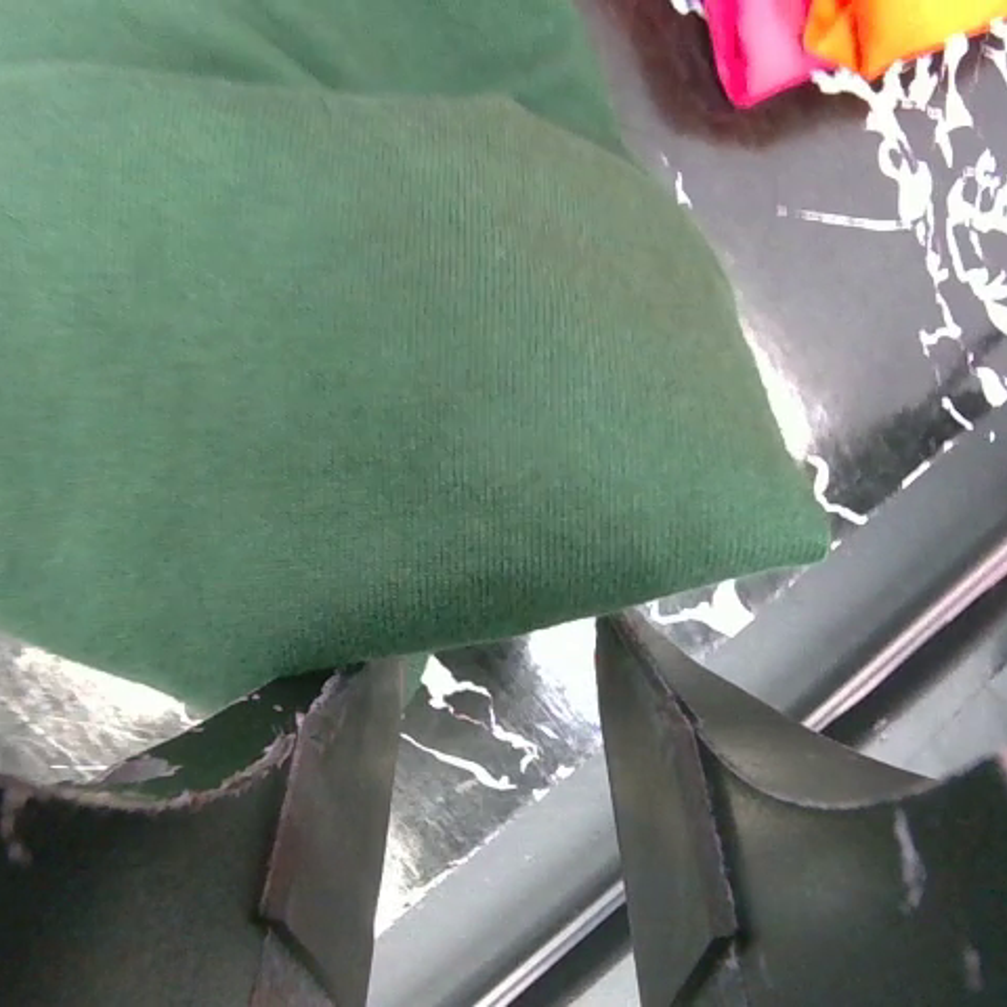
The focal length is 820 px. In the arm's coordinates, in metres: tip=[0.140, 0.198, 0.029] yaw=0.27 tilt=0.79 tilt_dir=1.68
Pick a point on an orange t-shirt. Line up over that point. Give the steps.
Orange t-shirt: pixel (861, 36)
Spot straight below the gripper: (480, 592)
Error right in the image ≈ 0.069 m
Error up in the image ≈ 0.106 m
Image right, in the arm's axes = (cos(yaw), sin(yaw)) = (cos(0.27), sin(0.27)) = (0.964, 0.267)
Image up, in the arm's axes = (-sin(yaw), cos(yaw)) = (-0.267, 0.964)
Move = error right × image right + error up × image up = 0.069 × (0.964, 0.267) + 0.106 × (-0.267, 0.964) = (0.038, 0.121) m
Goal = tip + move = (0.140, 0.198) + (0.038, 0.121) = (0.178, 0.319) m
Length of the move = √(0.038² + 0.121²) = 0.127 m
Already lined up (within 0.02 m)? 0.127 ≥ 0.02, so no
